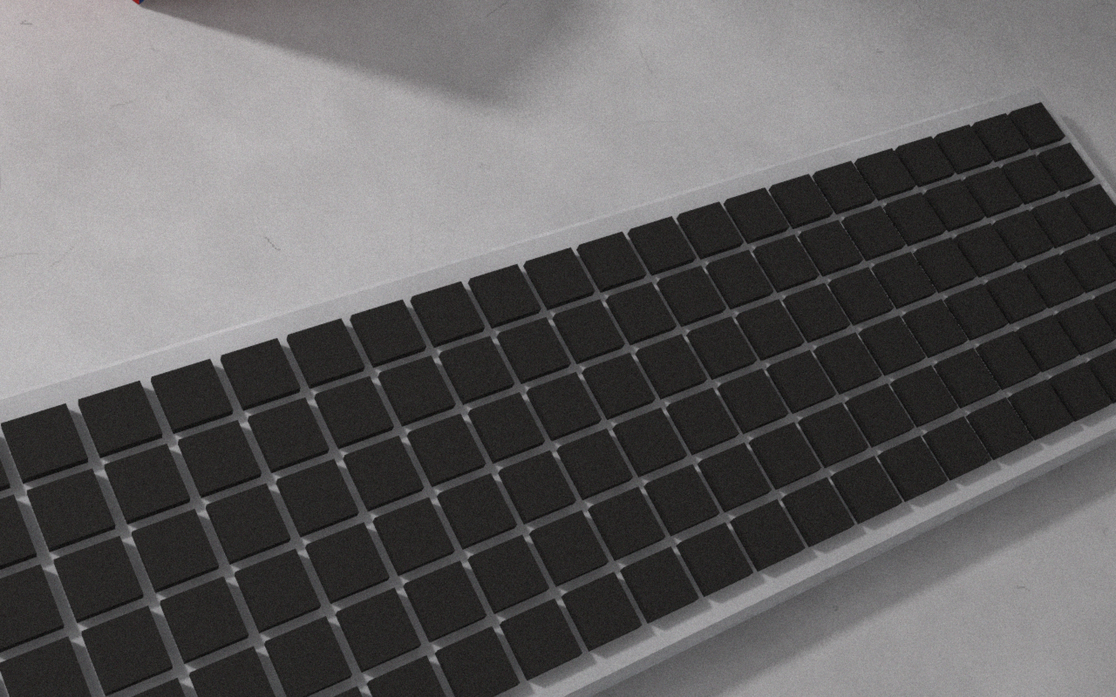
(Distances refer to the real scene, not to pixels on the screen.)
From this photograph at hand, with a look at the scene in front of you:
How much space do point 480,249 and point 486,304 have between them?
34 mm

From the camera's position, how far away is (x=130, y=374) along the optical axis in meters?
0.356

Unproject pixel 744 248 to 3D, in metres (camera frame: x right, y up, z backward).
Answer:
(0.060, 0.032, -0.437)

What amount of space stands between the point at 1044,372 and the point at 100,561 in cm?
29.9

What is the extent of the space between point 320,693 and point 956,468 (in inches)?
8.04

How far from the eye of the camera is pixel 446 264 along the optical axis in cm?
40.1

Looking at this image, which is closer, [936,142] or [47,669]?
[47,669]

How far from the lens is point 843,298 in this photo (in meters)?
0.435

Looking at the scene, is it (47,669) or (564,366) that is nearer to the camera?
(47,669)

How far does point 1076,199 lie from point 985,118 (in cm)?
4.4

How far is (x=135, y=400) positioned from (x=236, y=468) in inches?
1.23

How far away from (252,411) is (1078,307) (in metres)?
0.280

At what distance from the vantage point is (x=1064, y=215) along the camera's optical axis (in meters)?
0.483

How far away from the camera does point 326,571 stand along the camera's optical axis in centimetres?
34.4

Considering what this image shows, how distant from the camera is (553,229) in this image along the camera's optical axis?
0.436 m

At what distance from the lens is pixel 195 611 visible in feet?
1.081

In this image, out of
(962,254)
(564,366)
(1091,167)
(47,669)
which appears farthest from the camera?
(1091,167)

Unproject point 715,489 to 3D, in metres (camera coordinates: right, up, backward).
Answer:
(0.045, -0.040, -0.389)

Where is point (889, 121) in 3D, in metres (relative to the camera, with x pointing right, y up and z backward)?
(0.122, 0.084, -0.504)

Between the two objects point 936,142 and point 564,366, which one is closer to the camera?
point 564,366

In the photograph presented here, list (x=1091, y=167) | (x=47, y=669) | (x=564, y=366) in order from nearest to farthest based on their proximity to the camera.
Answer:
(x=47, y=669), (x=564, y=366), (x=1091, y=167)

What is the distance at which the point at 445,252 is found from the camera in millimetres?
419

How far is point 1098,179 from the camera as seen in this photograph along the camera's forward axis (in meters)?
0.502
